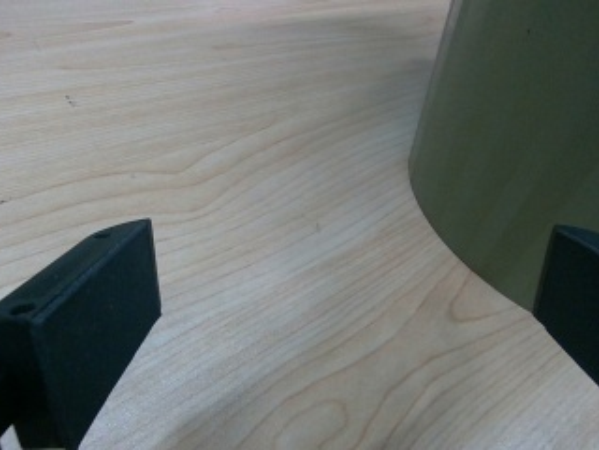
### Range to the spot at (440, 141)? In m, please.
about 0.164m

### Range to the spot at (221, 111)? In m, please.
about 0.219m

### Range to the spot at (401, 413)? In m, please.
about 0.121m

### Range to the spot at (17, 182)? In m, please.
about 0.166m

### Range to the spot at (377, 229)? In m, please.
about 0.173m

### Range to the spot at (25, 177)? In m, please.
about 0.169m

